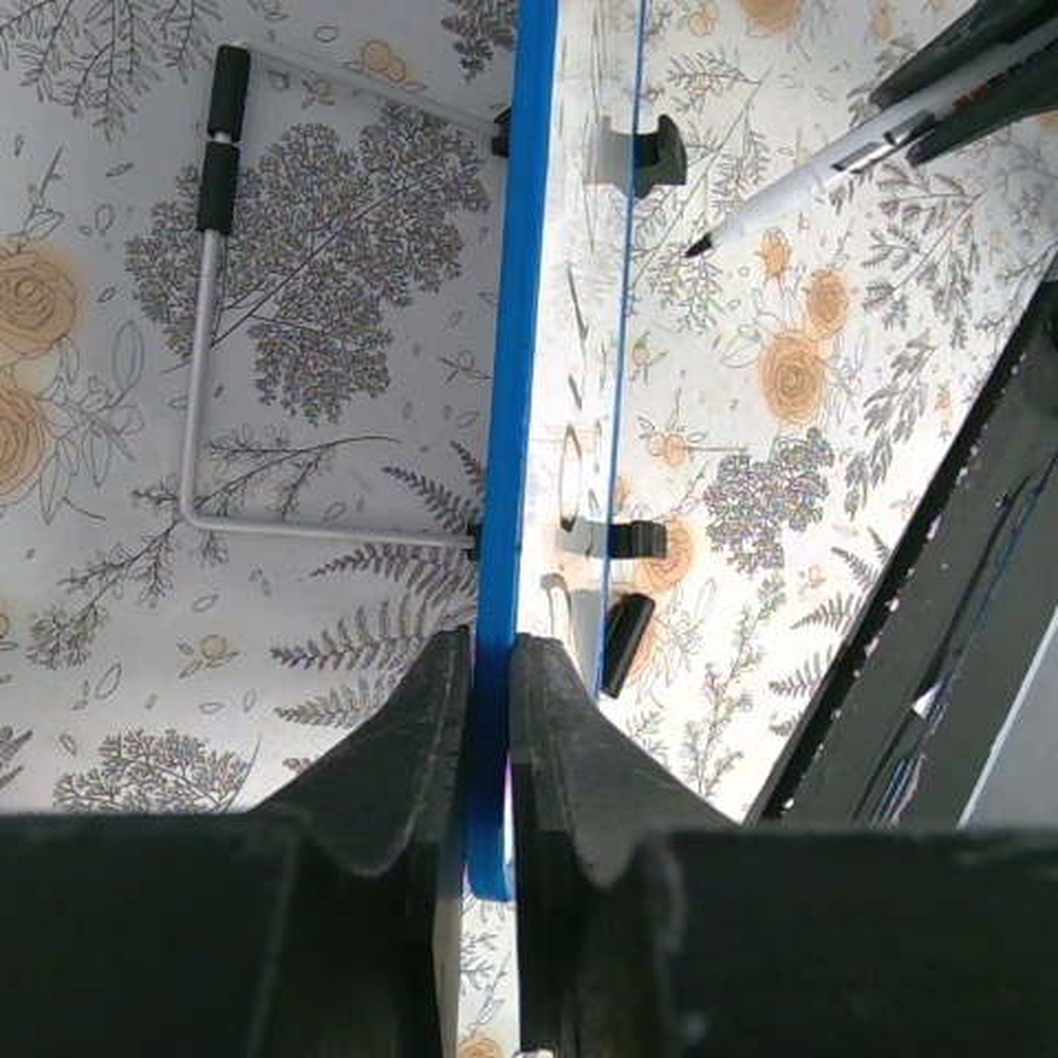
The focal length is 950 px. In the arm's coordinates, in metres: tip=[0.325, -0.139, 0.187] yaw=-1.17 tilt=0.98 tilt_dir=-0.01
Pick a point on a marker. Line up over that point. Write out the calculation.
Marker: at (898, 126)
Spot straight below the gripper: (228, 594)
Error right in the image ≈ 0.115 m
Error up in the image ≈ 0.115 m
Image right, in the arm's axes = (cos(yaw), sin(yaw)) = (cos(-1.17), sin(-1.17)) = (0.390, -0.921)
Image up, in the arm's axes = (-sin(yaw), cos(yaw)) = (0.921, 0.390)
Move = error right * image right + error up * image up = 0.115 * (0.390, -0.921) + 0.115 * (0.921, 0.390) = (0.151, -0.061) m
Target = tip + move = (0.325, -0.139) + (0.151, -0.061) = (0.476, -0.200) m
Distance to move = sqrt(0.151^2 + (-0.061)^2) = 0.163 m
Already lined up (within 0.02 m)? 0.163 >= 0.02, so no
